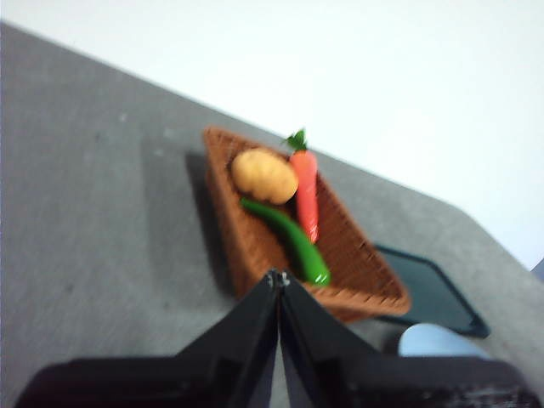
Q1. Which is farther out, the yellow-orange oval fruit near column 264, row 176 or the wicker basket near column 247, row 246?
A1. yellow-orange oval fruit

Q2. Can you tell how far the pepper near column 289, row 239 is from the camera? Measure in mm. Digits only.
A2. 441

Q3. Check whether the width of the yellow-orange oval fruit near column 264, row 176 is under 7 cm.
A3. Nope.

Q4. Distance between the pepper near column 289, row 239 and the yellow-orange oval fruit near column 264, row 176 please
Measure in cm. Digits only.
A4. 9.6

